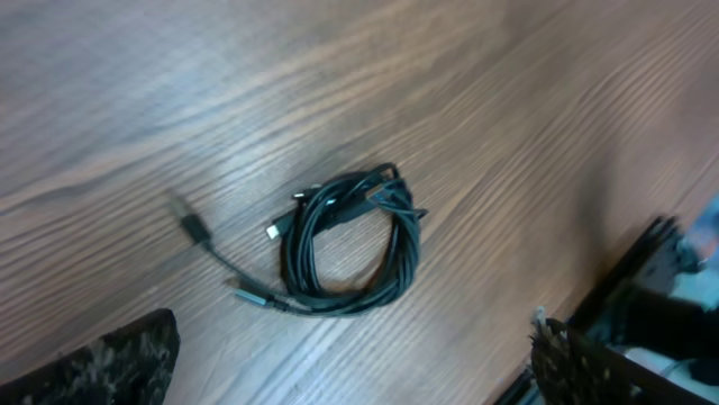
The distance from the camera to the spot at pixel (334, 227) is twenty-seven centimetres.
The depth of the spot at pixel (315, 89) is twenty-six centimetres.
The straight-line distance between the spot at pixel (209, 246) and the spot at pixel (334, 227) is nine centimetres.
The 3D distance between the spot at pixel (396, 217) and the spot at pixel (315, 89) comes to twelve centimetres.
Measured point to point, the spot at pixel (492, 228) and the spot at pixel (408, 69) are seventeen centimetres apart.
